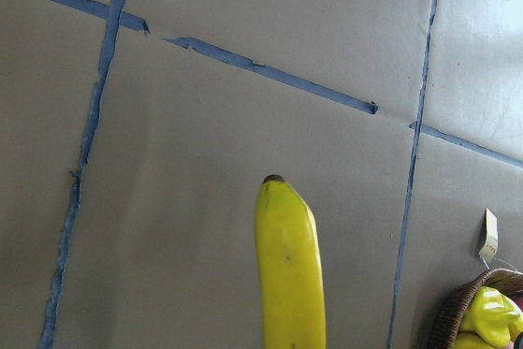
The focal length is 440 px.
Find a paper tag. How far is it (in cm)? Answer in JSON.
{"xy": [488, 251], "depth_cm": 63.3}
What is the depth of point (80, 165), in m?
0.286
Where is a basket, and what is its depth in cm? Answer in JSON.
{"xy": [507, 281], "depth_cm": 61.3}
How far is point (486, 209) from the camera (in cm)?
64.5
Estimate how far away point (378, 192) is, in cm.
48.2
